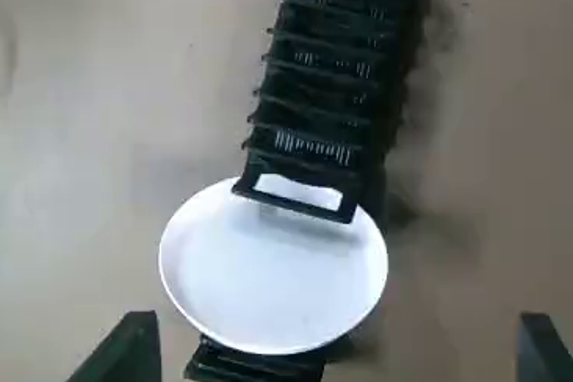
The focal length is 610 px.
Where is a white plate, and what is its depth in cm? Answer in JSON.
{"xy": [268, 279], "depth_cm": 49.3}
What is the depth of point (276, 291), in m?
0.483
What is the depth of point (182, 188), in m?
0.590
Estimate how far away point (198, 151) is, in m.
0.585
